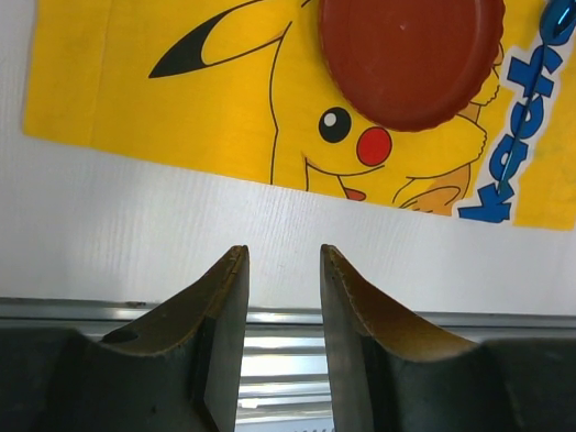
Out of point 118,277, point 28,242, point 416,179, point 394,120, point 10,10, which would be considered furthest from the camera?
point 416,179

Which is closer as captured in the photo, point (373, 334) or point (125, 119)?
point (373, 334)

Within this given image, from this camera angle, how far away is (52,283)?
0.310m

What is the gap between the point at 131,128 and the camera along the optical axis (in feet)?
0.976

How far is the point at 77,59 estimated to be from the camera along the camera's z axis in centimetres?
27.3

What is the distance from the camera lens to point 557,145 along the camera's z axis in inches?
17.91

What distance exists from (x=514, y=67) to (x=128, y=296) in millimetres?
403

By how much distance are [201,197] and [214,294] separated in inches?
9.50

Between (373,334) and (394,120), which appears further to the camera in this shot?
(394,120)

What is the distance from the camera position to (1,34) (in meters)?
0.254

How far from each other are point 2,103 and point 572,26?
19.64 inches

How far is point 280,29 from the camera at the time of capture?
315mm

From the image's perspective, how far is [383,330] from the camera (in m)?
0.076

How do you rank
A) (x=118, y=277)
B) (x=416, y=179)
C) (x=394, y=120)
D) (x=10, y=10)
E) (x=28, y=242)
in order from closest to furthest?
(x=10, y=10) < (x=28, y=242) < (x=118, y=277) < (x=394, y=120) < (x=416, y=179)

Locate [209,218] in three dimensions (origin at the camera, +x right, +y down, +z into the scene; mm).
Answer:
(-62, 2, 339)

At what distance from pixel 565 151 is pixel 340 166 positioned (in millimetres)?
273

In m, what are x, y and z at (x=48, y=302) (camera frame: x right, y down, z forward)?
(-0.176, 0.064, 0.313)

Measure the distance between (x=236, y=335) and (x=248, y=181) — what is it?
241mm

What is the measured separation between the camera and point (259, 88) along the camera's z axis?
0.322 metres

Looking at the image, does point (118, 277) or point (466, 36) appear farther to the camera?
point (466, 36)

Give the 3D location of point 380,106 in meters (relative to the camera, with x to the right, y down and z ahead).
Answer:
(0.077, -0.092, 0.355)

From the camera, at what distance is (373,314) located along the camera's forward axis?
8.5 centimetres

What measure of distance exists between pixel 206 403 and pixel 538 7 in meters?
0.468
